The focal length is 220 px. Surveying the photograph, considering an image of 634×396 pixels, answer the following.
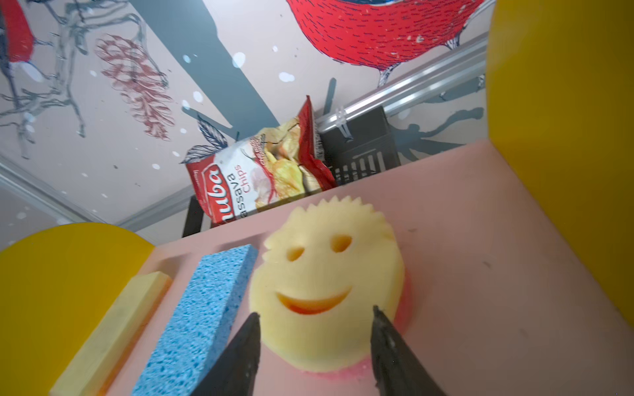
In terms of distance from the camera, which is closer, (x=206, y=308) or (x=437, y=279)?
(x=437, y=279)

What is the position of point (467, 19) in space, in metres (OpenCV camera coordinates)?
(0.193, -0.207, 0.280)

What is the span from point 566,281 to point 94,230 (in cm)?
48.9

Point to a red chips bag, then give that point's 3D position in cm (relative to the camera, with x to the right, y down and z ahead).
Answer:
(240, 185), at (-11.8, -1.5, 35.2)

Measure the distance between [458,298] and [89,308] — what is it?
427 mm

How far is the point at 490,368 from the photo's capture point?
3.93 inches

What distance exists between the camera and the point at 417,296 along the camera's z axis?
0.437ft

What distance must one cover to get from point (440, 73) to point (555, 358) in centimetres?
28.1

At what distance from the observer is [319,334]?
0.370ft

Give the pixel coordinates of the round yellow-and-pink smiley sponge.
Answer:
(326, 261)

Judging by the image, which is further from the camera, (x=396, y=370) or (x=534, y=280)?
(x=534, y=280)

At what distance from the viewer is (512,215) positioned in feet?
0.448

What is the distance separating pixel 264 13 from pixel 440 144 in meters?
0.343

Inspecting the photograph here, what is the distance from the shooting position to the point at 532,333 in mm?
101

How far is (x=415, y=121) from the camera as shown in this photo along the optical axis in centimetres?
37.6

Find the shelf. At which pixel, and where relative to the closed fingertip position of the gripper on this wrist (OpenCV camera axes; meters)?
(565, 137), offset (0.108, -0.074, 0.001)

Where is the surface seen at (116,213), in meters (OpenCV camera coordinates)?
(-0.542, 0.044, 0.607)

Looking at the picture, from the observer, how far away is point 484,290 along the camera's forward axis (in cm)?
11.9

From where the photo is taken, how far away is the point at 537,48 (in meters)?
0.097

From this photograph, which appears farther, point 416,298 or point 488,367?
point 416,298
